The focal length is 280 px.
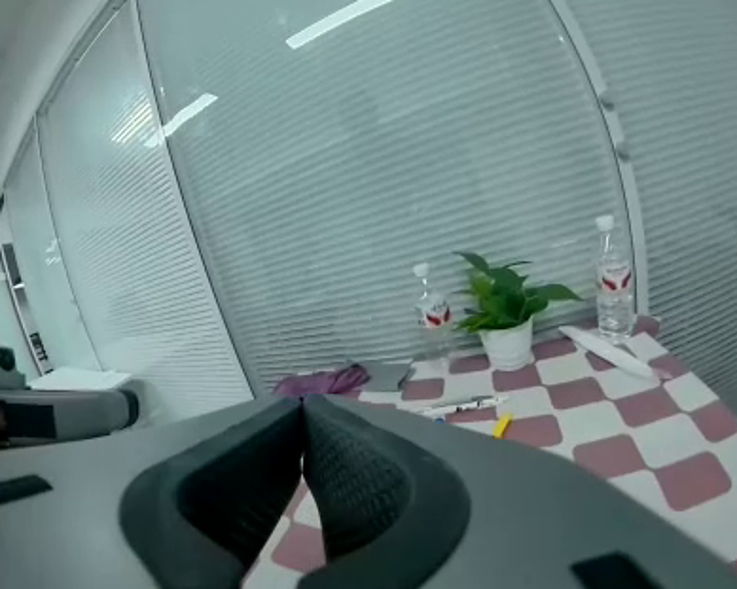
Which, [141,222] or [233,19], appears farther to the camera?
[141,222]

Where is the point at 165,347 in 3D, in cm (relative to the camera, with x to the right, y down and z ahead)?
(-78.1, 23.4, 94.9)

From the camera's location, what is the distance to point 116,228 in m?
0.836

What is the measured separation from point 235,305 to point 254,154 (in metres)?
0.457

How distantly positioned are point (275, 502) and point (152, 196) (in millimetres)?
1044

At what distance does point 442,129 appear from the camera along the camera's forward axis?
1.832ft

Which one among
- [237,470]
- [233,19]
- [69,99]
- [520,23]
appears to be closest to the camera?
[237,470]

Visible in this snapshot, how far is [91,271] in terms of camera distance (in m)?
0.954

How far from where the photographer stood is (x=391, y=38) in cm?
50.2

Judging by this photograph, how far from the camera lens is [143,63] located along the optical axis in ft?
1.951

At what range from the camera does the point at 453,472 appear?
0.205 ft

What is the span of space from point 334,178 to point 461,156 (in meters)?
0.292

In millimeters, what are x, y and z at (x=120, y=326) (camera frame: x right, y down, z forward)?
(-1101, 184, 999)

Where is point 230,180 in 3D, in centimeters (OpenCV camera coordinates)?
(-38.0, -31.5, 69.0)

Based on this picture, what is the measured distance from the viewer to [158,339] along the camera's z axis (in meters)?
0.947

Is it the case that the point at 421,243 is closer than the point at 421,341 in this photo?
Yes

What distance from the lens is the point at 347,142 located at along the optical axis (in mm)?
604

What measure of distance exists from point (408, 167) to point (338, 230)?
0.722ft

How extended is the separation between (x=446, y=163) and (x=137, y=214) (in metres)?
1.026

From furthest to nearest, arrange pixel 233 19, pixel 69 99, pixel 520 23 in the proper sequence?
pixel 69 99 > pixel 233 19 > pixel 520 23

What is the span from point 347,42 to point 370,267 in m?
0.550

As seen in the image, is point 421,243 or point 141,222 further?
point 141,222

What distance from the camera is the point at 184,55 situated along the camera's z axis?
580mm
